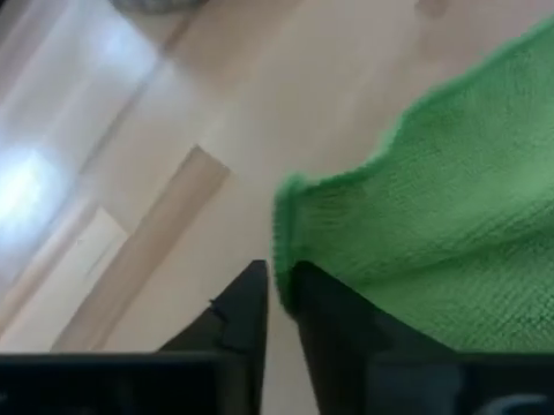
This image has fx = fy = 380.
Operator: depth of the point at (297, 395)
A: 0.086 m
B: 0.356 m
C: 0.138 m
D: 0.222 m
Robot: C
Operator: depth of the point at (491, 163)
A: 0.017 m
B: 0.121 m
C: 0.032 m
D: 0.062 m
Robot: B
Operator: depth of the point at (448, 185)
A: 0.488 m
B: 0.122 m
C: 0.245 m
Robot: B
